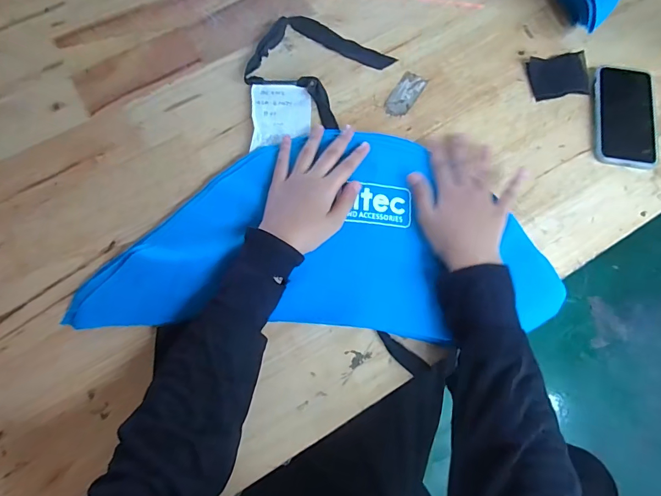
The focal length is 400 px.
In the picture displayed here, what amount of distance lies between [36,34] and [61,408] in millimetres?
507

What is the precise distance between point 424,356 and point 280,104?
35.8 cm

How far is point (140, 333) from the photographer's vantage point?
44.0cm

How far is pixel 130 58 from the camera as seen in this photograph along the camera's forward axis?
555 millimetres

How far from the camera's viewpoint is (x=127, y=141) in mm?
510

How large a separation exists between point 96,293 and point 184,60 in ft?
1.090

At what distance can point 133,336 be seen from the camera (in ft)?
1.438

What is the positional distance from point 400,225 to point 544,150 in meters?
0.224

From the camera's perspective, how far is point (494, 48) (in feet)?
1.837

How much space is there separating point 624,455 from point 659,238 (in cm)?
67.4

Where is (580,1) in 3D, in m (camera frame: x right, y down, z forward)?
(0.333, -0.328, 0.531)

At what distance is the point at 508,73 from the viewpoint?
0.546 metres

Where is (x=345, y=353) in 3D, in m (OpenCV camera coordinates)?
(0.016, 0.115, 0.435)

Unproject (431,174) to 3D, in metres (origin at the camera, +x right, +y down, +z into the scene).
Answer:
(0.119, -0.086, 0.470)

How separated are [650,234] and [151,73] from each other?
1455 millimetres

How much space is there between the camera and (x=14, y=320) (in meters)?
0.443

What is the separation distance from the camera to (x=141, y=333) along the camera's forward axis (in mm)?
440

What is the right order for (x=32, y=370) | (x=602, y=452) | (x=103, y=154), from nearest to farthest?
1. (x=32, y=370)
2. (x=103, y=154)
3. (x=602, y=452)

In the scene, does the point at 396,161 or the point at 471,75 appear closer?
the point at 396,161

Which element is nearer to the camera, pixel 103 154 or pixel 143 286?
pixel 143 286

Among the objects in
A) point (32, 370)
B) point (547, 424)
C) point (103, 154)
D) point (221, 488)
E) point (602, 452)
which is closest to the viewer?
point (547, 424)

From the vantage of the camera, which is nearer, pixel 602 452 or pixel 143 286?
pixel 143 286

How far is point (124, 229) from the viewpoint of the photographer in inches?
18.88
